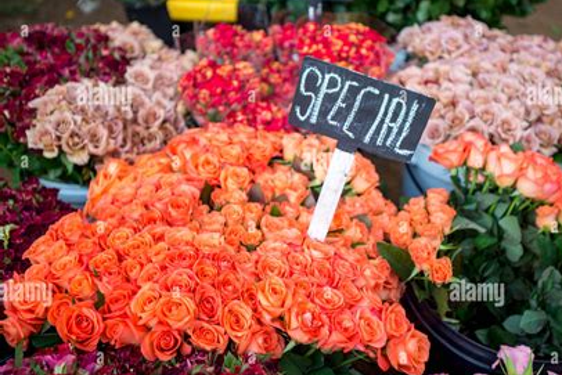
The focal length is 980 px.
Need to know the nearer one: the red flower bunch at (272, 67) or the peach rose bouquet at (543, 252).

the peach rose bouquet

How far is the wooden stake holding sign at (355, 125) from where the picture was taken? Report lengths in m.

1.274 m

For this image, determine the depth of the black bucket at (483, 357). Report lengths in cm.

135.6 cm

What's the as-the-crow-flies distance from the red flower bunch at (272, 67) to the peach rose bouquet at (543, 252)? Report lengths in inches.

25.9 in

